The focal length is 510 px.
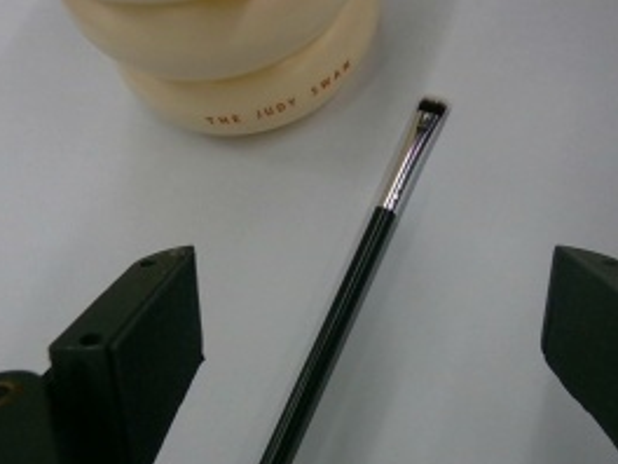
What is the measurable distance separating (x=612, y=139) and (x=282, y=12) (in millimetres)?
119

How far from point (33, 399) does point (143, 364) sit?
1.5 cm

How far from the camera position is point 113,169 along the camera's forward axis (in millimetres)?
207

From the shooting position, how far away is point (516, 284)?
6.37 inches

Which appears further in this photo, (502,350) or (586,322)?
(502,350)

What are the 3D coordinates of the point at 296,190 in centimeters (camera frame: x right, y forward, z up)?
(-0.4, 18.8, 1.5)

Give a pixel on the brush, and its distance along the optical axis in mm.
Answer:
(347,301), 167 mm

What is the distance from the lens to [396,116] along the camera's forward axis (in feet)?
0.622

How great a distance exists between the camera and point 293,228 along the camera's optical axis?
0.184 m

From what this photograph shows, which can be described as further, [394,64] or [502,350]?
[394,64]

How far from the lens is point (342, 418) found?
0.523 feet

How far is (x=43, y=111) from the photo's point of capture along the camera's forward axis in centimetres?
22.5

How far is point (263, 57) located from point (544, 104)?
101 millimetres

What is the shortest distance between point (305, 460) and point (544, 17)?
7.15 inches

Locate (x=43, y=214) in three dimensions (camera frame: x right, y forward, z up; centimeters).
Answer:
(-10.6, 20.7, 0.7)

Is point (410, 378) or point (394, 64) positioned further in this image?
point (394, 64)

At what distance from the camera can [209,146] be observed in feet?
0.662

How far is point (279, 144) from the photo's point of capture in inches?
7.71
